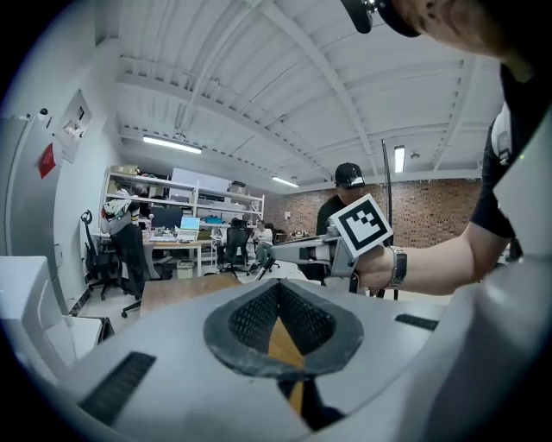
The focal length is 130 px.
- Depth-wise, which is further back, the spot at pixel [329, 161] or the spot at pixel [291, 224]?
= spot at pixel [291, 224]
- i need the depth for the spot at pixel [166, 136]
In m, please. No need to be exact.
= 2.1
- Report the point-to-point distance between the spot at pixel [210, 136] and the spot at pixel [378, 200]. In m, please. No need to be exact.
= 4.7
